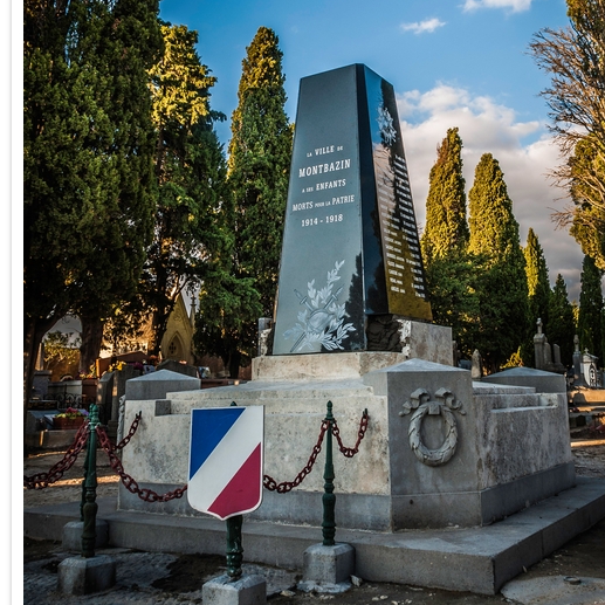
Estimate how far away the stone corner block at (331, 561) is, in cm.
437.5
